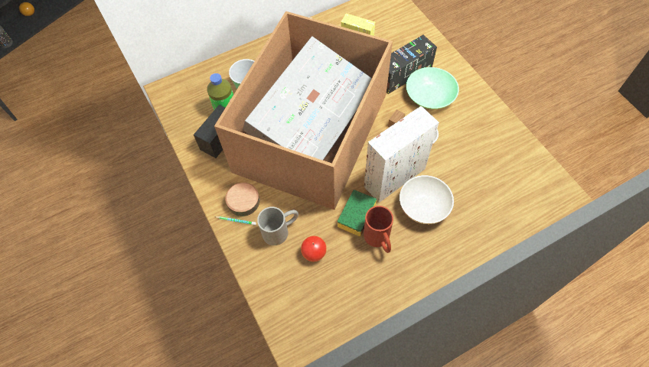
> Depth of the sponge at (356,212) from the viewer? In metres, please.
~1.3 m.
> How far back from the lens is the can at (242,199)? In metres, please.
~1.3 m.
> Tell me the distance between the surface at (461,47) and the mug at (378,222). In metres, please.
~1.6 m.
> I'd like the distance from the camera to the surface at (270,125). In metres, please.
~1.2 m.
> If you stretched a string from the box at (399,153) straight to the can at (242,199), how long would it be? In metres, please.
~0.4 m.
